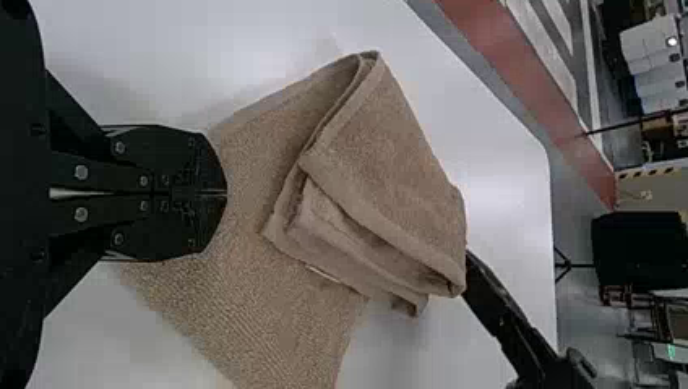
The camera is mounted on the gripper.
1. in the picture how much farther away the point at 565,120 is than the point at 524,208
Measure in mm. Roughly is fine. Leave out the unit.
3577
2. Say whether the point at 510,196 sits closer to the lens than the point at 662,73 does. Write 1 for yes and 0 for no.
1
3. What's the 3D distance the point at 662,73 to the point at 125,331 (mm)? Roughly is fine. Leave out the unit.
9400
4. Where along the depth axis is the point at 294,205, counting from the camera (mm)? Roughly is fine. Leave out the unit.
225
